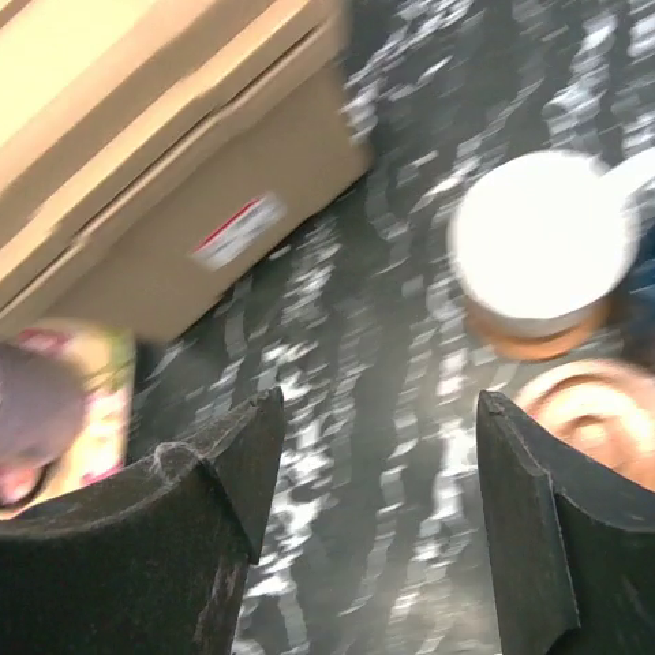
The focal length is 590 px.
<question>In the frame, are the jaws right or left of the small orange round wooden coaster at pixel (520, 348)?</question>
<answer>Left.</answer>
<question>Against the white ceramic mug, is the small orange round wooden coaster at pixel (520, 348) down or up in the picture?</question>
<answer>Down.</answer>
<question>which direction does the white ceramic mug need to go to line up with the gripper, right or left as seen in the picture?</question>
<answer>Left.</answer>
